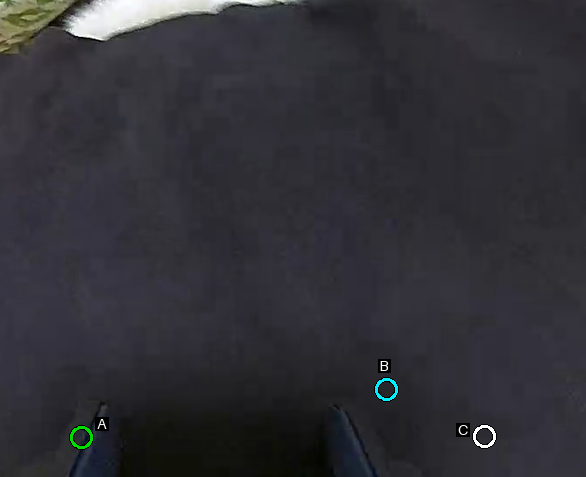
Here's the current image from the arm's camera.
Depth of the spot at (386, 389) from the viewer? It's about 13 centimeters away.
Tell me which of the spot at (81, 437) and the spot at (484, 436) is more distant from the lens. It would be the spot at (484, 436).
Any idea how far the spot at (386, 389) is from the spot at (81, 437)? They're about 8 centimeters apart.
